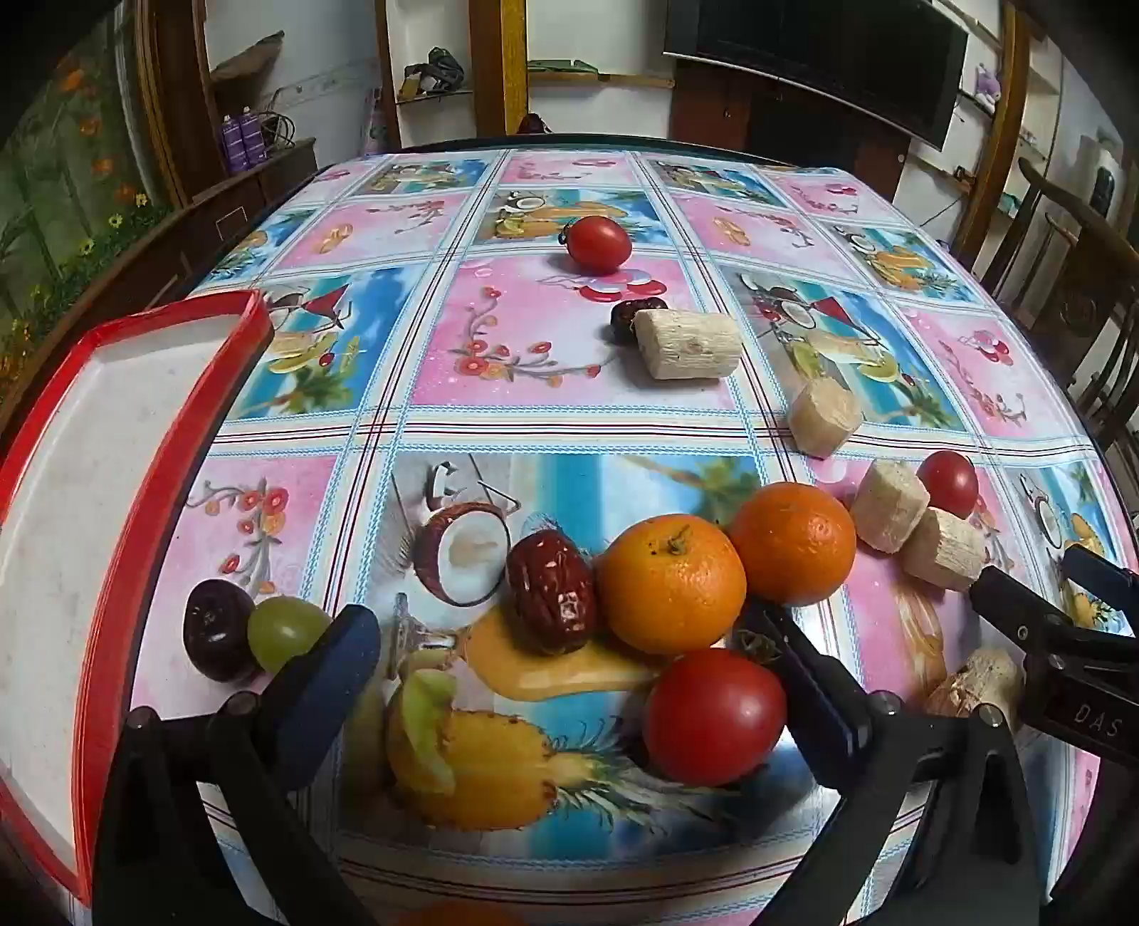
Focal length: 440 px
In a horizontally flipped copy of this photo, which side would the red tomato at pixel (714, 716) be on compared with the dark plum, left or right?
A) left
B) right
A

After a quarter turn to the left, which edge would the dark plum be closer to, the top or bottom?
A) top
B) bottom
B

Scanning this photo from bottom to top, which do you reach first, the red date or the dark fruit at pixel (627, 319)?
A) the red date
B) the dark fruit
A

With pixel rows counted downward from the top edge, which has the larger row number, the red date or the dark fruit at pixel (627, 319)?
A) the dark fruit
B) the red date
B

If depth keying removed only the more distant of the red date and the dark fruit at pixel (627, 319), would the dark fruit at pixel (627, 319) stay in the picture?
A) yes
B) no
B

